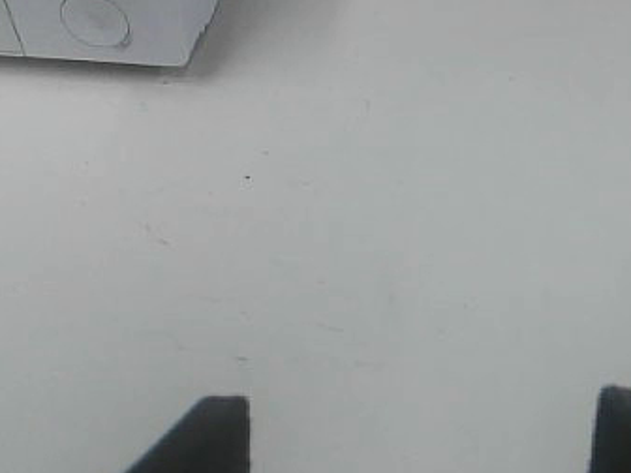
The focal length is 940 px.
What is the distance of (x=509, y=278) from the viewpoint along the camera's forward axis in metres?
0.449

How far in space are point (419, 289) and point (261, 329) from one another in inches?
3.02

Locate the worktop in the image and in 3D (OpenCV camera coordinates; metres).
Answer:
[568,139], at (0.140, -0.054, 0.509)

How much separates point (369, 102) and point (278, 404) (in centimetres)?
19.9

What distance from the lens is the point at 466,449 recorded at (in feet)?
1.294

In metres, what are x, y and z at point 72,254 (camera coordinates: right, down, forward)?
(-0.117, 0.008, 0.477)

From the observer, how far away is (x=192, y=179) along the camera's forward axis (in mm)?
505

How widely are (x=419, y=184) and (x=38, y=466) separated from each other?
22.5 cm

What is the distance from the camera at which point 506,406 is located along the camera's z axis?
1.331ft

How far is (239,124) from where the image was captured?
0.530m

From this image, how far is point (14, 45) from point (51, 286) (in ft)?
0.512

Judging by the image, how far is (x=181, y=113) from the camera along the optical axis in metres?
0.538

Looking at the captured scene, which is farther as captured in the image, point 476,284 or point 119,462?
point 476,284

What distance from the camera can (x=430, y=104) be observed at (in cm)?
53.3

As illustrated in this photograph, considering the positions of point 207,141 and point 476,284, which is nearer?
point 476,284

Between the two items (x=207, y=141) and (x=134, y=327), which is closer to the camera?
(x=134, y=327)

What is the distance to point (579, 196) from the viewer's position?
481 mm

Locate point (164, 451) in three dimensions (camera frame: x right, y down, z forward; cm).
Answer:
(-1.5, 2.2, 10.1)
